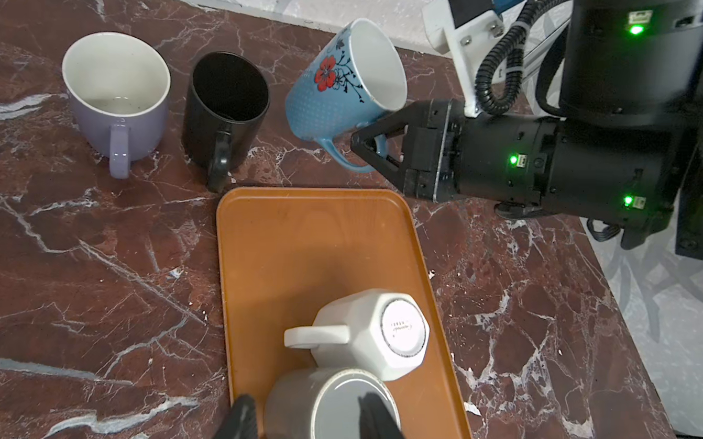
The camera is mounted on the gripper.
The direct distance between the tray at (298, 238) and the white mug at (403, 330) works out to 165 mm.
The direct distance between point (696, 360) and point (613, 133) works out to 687 mm.
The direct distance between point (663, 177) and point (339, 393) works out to 229 mm.
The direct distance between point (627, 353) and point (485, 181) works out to 594 mm.
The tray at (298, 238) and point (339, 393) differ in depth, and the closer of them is point (339, 393).
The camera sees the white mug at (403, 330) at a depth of 318 mm.
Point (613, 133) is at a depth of 213 mm.
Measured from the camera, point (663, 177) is 203 mm away.
